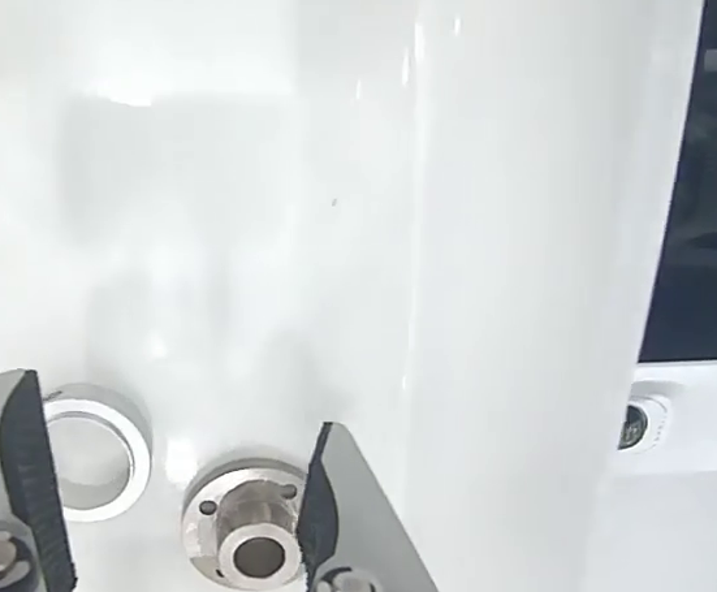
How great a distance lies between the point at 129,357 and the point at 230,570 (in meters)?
0.084

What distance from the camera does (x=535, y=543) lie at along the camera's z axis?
25.5 centimetres

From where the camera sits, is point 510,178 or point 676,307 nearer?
point 510,178

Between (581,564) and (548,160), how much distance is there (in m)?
0.155

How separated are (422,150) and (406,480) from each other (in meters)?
0.114

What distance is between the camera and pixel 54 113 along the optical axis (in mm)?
181

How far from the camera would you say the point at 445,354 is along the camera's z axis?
0.756 feet

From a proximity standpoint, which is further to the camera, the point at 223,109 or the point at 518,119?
the point at 518,119

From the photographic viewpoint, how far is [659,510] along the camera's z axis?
1.145 metres

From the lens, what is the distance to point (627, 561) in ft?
3.811

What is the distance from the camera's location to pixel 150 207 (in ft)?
0.638

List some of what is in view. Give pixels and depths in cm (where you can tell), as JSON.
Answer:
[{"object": "silver ring", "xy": [94, 456]}, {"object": "silver flanged hub", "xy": [245, 538], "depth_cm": 20.4}]

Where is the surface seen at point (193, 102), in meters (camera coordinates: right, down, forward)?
(-0.048, -0.057, 0.192)

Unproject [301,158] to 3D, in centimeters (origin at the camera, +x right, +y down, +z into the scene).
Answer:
(-1.8, -4.1, 20.4)

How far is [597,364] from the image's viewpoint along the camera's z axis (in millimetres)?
239

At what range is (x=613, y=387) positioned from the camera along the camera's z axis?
24.3 cm

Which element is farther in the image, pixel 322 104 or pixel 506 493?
pixel 506 493

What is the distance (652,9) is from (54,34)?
6.62 inches
